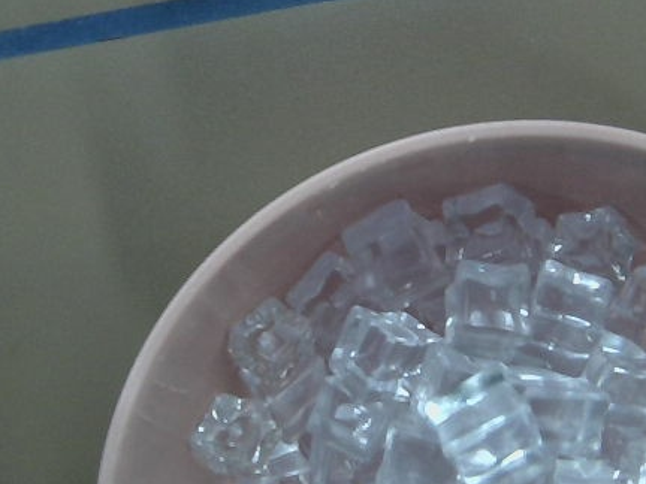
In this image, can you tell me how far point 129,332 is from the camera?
26.1 centimetres

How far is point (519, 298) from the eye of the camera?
193mm

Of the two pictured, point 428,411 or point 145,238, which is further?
point 145,238

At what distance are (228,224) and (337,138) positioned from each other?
51 millimetres

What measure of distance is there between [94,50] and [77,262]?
78 millimetres

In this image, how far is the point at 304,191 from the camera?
0.505ft

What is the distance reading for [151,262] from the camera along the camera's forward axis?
25.9cm

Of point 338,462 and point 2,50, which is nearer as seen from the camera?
point 338,462

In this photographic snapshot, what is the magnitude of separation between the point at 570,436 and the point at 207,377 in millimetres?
106

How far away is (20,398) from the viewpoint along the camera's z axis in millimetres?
266

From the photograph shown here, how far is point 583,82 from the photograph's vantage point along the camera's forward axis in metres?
0.24

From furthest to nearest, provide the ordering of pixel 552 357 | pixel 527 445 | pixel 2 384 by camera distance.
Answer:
pixel 2 384 → pixel 552 357 → pixel 527 445

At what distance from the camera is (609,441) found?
19.6cm

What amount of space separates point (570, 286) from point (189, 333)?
0.11m

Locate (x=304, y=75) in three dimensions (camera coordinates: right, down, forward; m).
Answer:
(-0.007, -0.060, 0.250)

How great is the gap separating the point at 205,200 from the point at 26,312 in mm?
81

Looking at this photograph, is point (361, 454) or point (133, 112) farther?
point (133, 112)

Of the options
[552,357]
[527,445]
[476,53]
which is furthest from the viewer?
[476,53]

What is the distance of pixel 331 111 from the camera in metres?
0.25

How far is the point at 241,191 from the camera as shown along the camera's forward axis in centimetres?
25.4

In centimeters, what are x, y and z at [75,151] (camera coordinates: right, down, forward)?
(-9.1, -3.3, 25.8)

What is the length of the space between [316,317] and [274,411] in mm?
31

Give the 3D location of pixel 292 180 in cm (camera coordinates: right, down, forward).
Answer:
(-1.1, -2.3, 25.2)
